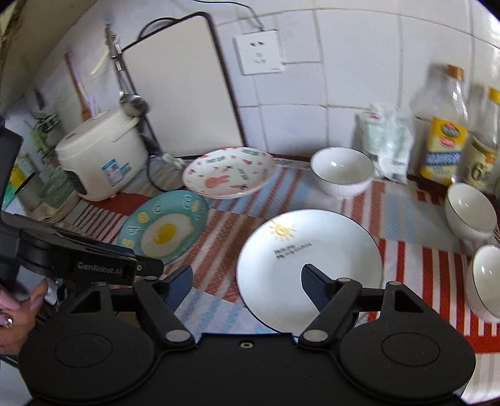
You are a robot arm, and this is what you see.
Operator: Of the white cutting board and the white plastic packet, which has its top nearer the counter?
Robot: The white plastic packet.
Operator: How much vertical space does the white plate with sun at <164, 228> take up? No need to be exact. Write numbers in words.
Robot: One inch.
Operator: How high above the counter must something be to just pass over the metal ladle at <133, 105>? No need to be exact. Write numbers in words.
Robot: Sixteen inches.
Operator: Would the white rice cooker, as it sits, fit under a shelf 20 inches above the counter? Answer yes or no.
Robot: Yes.
